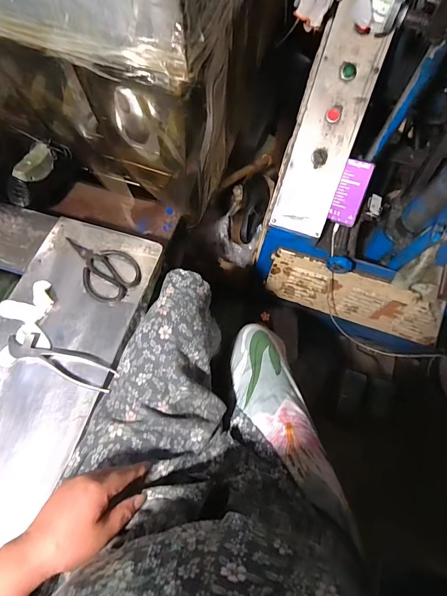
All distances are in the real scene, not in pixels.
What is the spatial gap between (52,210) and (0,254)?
15.9 cm

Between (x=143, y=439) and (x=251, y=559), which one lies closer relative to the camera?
(x=251, y=559)

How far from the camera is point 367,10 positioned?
24.94 inches

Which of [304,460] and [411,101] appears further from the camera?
[411,101]

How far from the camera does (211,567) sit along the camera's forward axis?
11.00 inches

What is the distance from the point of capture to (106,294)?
63.2 centimetres

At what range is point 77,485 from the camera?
407mm

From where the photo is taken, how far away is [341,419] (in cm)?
125.3

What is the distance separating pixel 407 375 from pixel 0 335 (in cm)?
129.2

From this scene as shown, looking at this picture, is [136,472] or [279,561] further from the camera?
[136,472]

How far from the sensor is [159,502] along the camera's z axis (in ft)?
1.439

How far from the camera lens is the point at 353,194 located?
853mm

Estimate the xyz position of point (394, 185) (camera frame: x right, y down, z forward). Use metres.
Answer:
(0.656, -0.437, 1.327)

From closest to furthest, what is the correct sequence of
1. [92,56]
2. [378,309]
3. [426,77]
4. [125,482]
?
[125,482] < [92,56] < [426,77] < [378,309]

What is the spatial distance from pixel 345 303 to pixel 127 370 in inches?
28.96

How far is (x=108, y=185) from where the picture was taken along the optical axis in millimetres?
785

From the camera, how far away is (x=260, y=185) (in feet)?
3.677

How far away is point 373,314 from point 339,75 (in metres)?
0.659

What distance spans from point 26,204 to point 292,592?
0.748 metres

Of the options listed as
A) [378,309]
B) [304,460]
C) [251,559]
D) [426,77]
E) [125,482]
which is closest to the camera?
[251,559]

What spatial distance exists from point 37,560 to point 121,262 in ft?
1.425

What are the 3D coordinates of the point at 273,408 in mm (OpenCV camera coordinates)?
(83, 183, 602)

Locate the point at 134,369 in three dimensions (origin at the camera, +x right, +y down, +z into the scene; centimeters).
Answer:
(-13.6, 10.7, 55.0)
